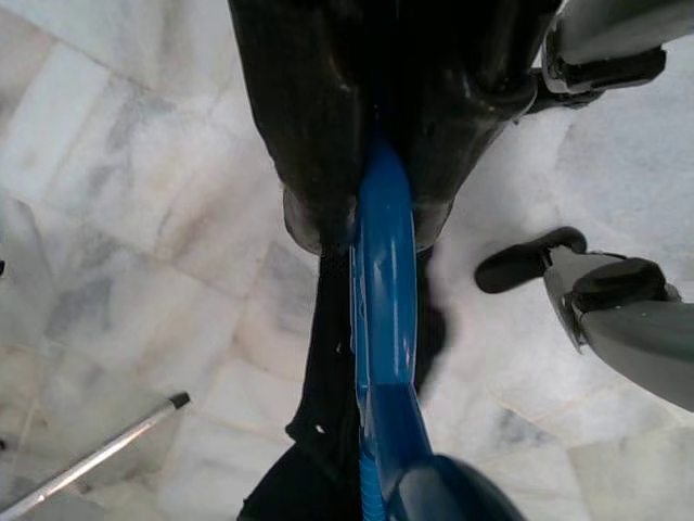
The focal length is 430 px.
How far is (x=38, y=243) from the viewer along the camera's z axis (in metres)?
0.84

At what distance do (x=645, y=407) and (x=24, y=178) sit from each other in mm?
1250

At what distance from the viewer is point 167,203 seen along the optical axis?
80.1 centimetres

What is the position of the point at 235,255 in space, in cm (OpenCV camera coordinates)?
(-21.0, -2.1, 81.0)

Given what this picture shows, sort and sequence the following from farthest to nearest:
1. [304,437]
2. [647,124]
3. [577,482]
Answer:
[577,482] > [647,124] > [304,437]

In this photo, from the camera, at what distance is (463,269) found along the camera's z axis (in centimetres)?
76.1

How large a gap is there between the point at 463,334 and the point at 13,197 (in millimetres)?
899

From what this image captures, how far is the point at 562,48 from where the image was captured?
411 millimetres

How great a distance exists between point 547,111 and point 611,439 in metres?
0.62

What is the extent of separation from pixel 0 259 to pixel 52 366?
0.786ft

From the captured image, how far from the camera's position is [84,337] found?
0.88 m

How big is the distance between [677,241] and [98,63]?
1055 mm

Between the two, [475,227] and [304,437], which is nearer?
[304,437]

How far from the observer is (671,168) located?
702mm

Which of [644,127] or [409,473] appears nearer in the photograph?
[409,473]

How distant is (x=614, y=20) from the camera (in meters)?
0.33

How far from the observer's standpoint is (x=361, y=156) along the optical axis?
2.58 inches

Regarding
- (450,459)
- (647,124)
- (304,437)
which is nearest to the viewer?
(450,459)

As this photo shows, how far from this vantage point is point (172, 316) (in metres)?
0.84

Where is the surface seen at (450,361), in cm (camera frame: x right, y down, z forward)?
(19.1, 17.7, 80.1)

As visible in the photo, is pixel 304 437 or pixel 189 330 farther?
pixel 189 330

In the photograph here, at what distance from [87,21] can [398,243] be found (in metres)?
0.93

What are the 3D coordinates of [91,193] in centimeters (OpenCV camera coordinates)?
(-48.6, -13.8, 81.0)
